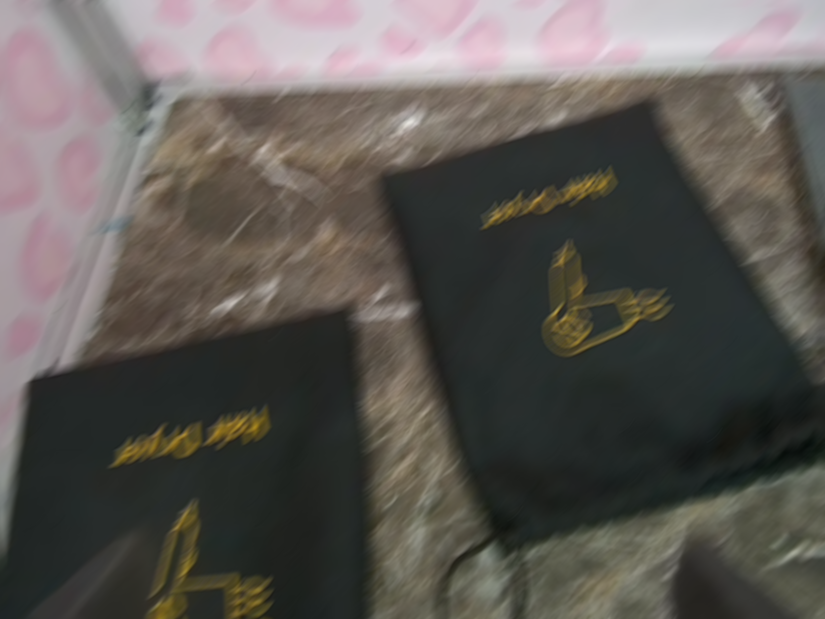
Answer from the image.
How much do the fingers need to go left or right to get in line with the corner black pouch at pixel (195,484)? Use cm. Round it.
Estimate: 12 centimeters left.
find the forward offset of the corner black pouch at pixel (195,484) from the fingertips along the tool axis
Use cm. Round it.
Roughly 16 centimeters.
